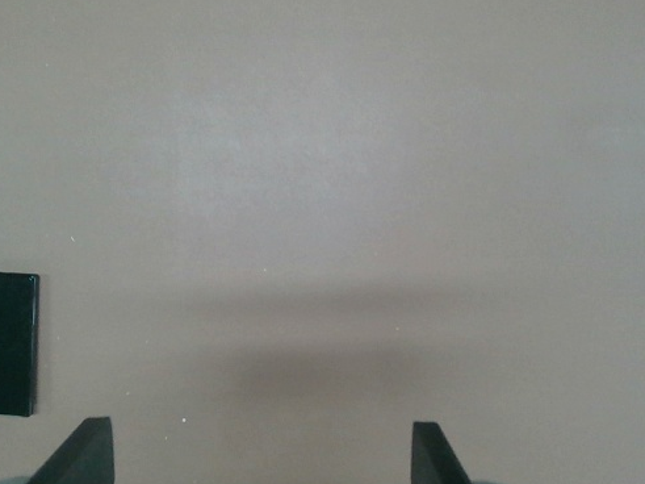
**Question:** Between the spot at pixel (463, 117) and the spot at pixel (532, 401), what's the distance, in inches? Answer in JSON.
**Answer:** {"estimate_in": 12.9}

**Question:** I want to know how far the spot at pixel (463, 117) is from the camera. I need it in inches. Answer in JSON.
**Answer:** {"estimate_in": 21.9}

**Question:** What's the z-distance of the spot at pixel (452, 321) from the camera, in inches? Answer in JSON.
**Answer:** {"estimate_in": 22.4}

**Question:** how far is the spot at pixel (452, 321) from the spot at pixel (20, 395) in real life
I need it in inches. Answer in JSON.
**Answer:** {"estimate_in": 19.0}

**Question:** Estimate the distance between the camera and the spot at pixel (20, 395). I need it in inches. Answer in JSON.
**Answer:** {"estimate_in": 21.1}

